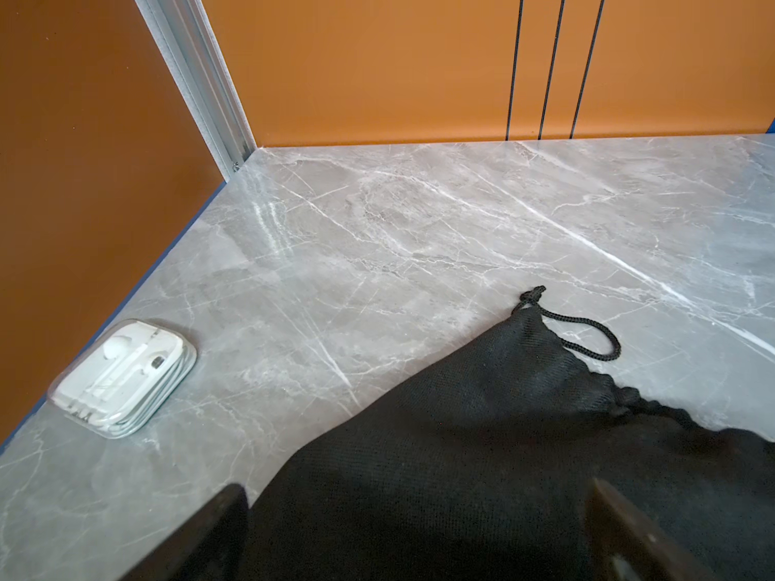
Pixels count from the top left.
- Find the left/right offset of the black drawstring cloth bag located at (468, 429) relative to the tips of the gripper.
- Right 2.1 cm.
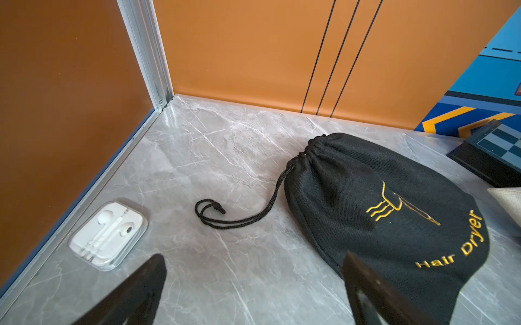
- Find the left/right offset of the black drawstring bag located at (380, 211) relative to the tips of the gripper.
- Right 12.1 cm.
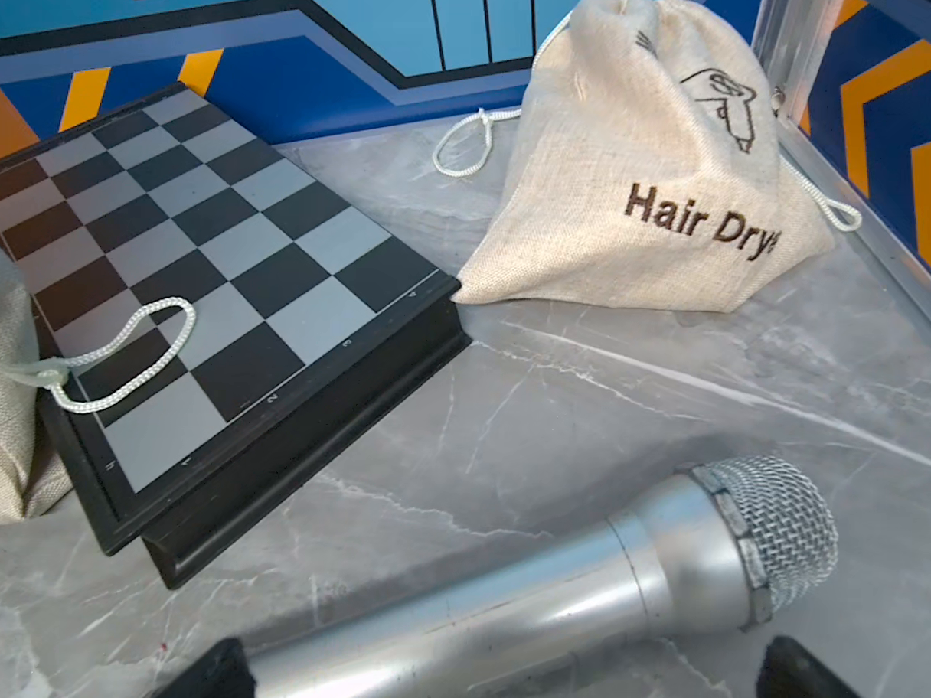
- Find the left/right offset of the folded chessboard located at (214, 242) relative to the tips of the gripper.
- Left 15.1 cm.
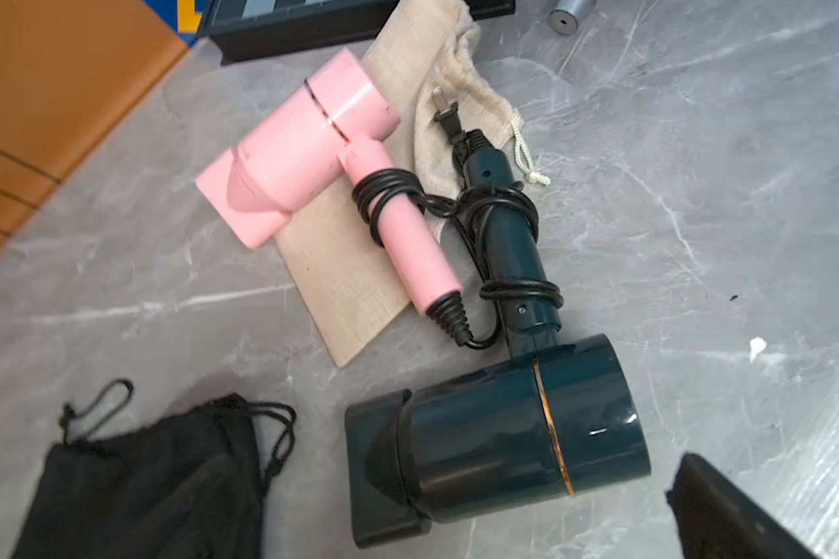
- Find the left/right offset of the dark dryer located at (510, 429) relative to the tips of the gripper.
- Right 2.5 cm.
